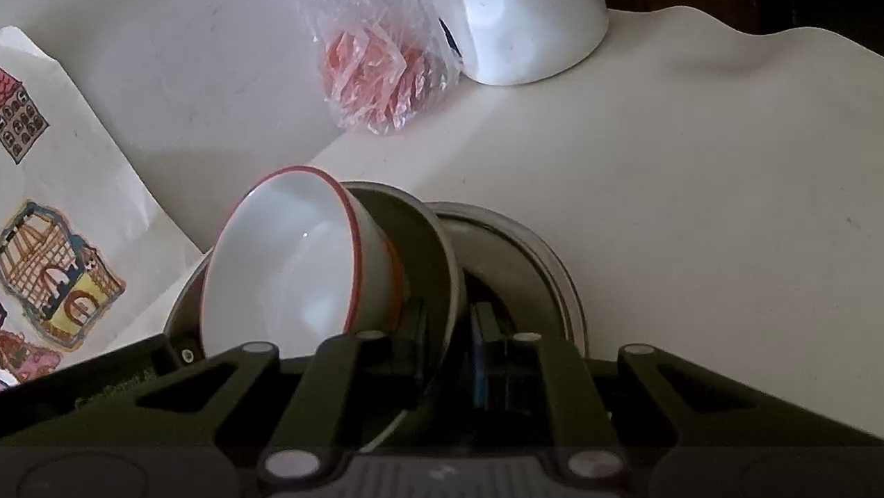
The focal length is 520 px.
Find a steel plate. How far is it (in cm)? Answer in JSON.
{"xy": [536, 263], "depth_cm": 16.8}
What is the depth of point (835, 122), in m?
0.192
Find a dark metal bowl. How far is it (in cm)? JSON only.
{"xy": [418, 243], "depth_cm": 15.4}
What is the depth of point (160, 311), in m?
0.313
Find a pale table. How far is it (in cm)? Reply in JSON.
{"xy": [752, 208], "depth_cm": 18.8}
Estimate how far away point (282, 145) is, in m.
0.363
